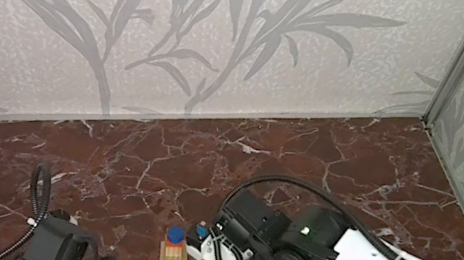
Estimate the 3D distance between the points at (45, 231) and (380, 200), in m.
0.784
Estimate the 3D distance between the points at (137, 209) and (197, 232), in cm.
37.2
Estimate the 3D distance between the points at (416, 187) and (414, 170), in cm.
4.3
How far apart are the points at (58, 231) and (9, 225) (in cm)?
52.1
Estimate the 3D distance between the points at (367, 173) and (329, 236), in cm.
65.7
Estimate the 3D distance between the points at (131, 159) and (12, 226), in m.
0.298
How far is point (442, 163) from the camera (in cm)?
120.1
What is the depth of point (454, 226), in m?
1.054
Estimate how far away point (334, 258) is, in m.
0.527
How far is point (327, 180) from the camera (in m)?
1.123
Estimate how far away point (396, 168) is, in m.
1.146
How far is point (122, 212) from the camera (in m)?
1.077
